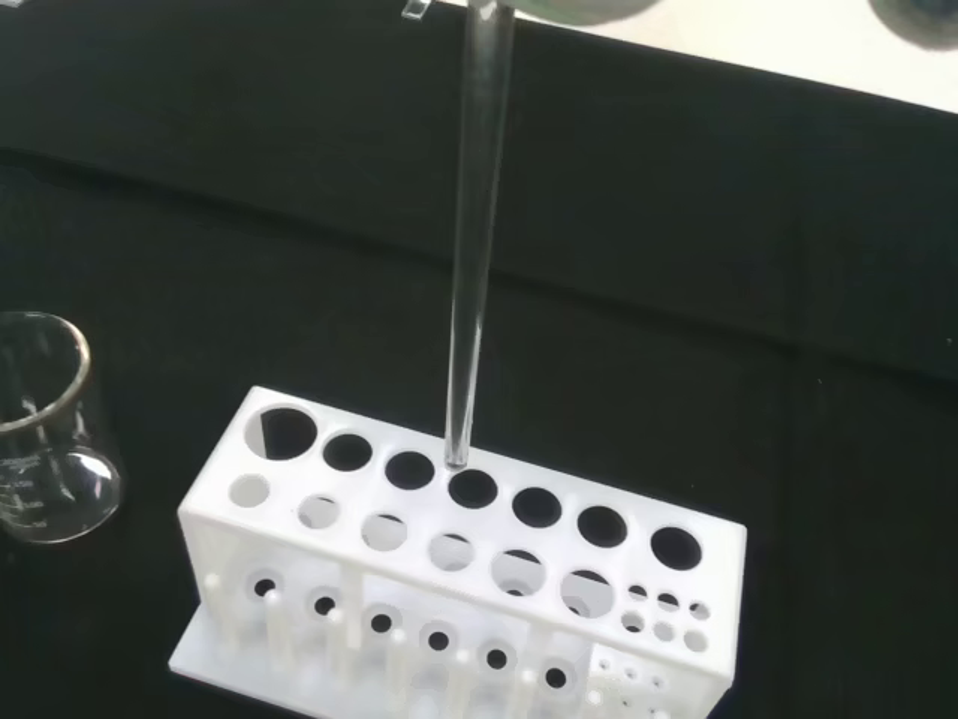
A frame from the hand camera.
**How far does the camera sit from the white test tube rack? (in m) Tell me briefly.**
0.372 metres or so.

